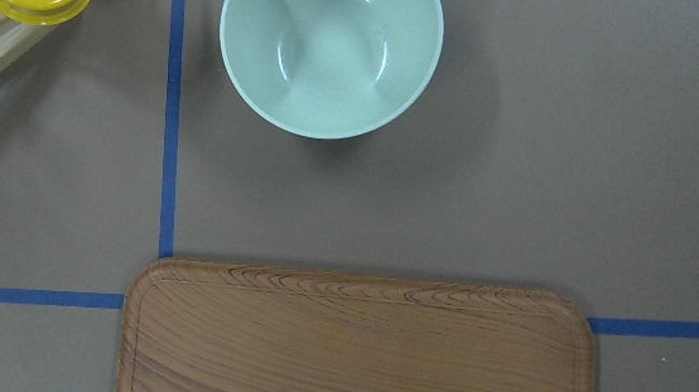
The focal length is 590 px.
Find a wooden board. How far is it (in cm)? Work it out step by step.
Location: (237, 349)
Edge pixels: (123, 348), (592, 348)
Size in the image = 592 - 123 = 469 px
Real size ≈ 29.9 cm
Depth = focal length × real size / size in the image = 590 × 29.9 / 469 = 37.6 cm
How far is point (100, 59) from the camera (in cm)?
43.1
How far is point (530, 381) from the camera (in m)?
0.360
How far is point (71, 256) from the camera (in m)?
0.414
